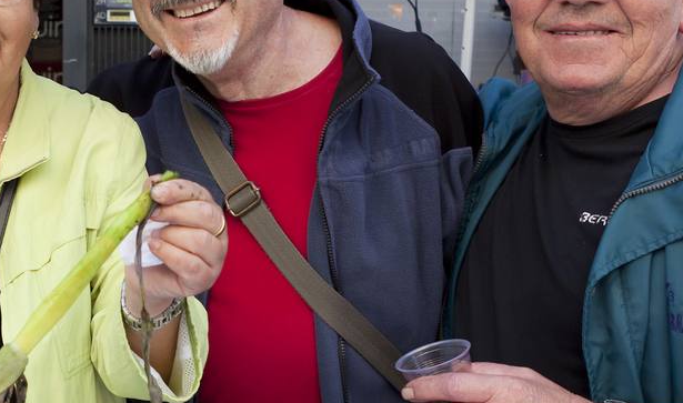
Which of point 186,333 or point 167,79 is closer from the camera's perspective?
point 186,333

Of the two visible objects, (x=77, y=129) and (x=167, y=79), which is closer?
(x=77, y=129)

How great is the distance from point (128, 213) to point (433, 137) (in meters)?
0.76

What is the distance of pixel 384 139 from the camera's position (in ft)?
6.56

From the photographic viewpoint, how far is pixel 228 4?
6.37 ft

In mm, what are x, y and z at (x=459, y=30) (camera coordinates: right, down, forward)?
(948, -1420, 9693)

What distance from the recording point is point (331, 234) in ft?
6.28

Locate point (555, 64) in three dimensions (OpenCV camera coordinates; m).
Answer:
(0.31, -0.20, 1.76)

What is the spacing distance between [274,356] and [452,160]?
1.57ft

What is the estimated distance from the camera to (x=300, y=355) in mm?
1898

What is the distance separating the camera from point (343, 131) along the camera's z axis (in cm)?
199

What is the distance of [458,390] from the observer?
1.57m

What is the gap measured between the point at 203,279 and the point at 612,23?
709 millimetres

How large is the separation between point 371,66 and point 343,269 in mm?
432

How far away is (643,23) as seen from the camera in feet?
5.64

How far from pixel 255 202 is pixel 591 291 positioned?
558 millimetres

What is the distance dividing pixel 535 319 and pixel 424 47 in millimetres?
725

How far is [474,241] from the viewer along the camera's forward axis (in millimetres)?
1887

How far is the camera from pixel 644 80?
1.75m

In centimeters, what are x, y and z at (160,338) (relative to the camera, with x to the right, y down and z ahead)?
(-26, 20, 162)
